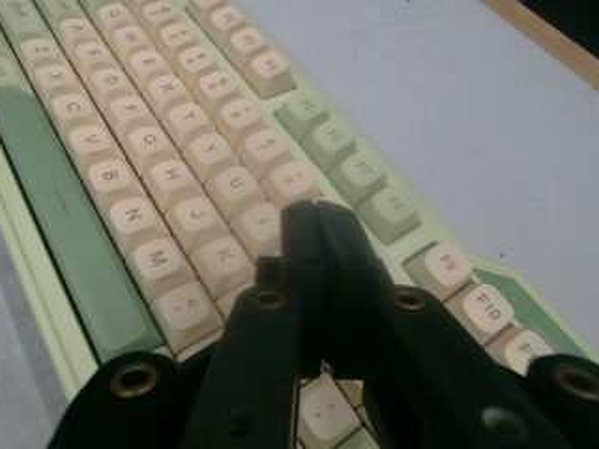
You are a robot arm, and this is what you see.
<question>From the camera, how far is pixel (x=528, y=264) in cm?</question>
<answer>20.5 cm.</answer>
<question>is pixel (x=306, y=231) more distant from the lens than pixel (x=27, y=212)
Reply YES or NO.</question>
<answer>NO.</answer>
<question>How far away does pixel (x=328, y=148) sit from the point where this was shot in cm?</question>
<answer>16.3 cm.</answer>
<question>Does pixel (x=274, y=343) or pixel (x=425, y=244) sit farther from the camera?</question>
<answer>Pixel (x=425, y=244).</answer>
